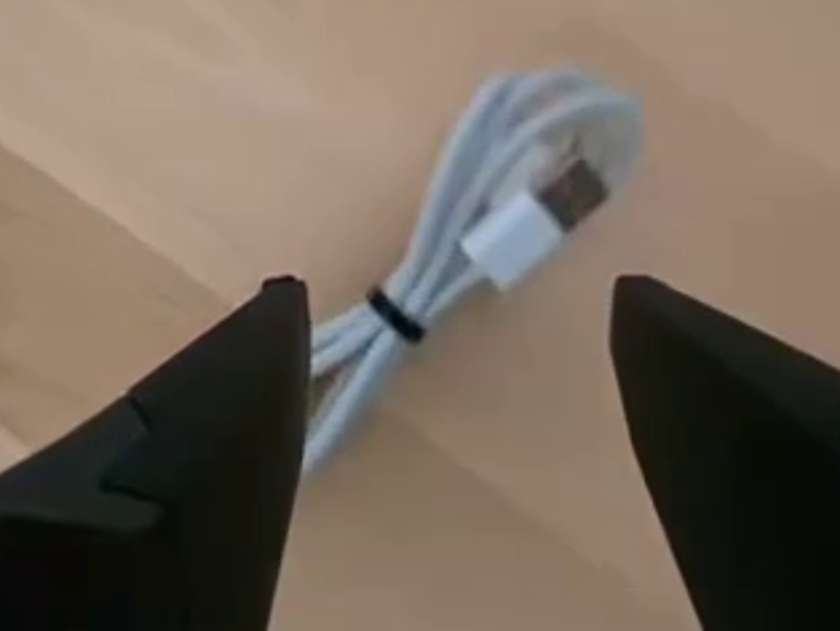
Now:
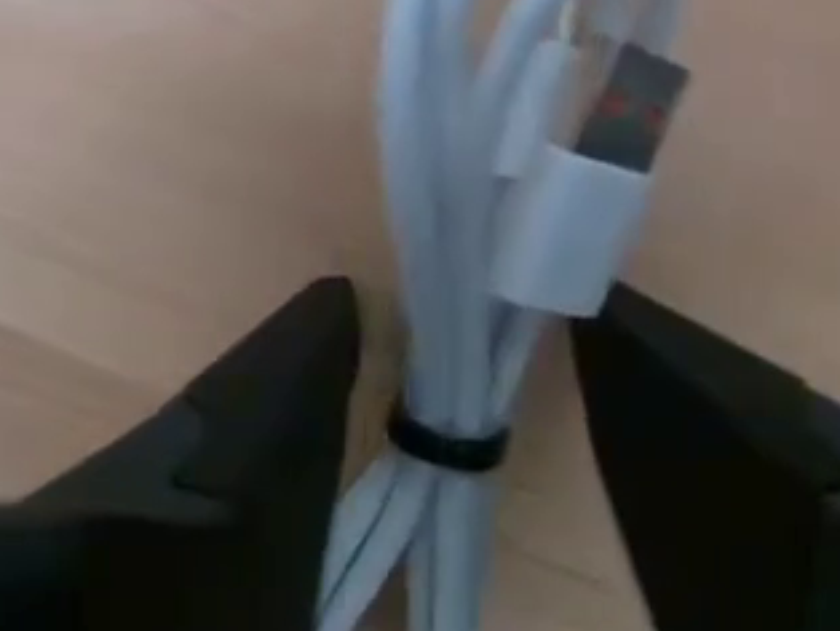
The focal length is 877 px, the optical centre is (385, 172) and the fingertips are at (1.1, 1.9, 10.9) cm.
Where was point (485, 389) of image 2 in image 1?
[429, 295]
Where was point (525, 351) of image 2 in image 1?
[459, 289]
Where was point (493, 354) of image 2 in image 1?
[443, 280]
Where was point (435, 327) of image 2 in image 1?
[422, 251]
